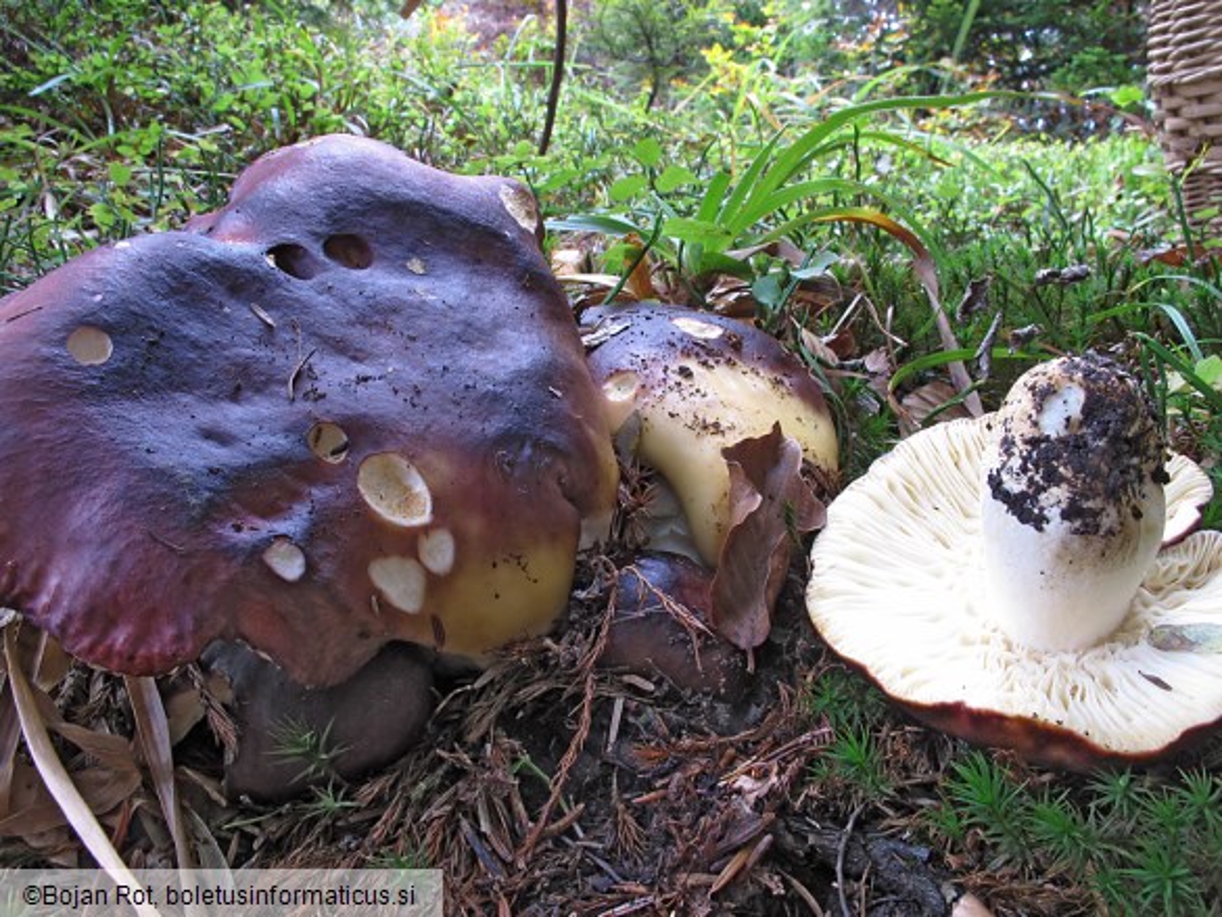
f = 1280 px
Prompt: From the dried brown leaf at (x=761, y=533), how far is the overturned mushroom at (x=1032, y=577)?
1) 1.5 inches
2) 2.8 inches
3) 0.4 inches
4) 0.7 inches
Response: 2

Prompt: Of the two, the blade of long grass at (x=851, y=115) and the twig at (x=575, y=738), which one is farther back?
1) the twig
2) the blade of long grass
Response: 2

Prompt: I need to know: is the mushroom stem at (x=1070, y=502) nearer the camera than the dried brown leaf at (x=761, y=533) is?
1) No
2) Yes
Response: 2

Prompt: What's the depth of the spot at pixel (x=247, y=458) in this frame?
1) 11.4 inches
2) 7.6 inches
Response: 1

